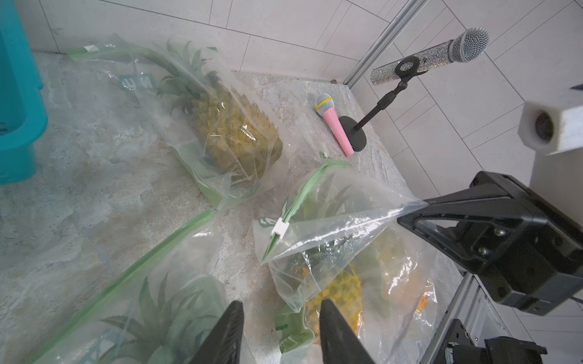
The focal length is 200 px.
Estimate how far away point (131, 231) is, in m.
0.26
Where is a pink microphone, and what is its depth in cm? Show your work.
Position in the image: (325, 104)
Opposite edges: (320, 95), (344, 152)
Size in the image = √((344 − 320)² + (152 − 95)²) = 62 px
Actual size ≈ 15.8 cm
Distance from the camera = focal length × actual size ÷ size in the image = 200 × 15.8 ÷ 62 = 51.0 cm
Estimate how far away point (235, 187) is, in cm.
27.6
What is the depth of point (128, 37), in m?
0.36
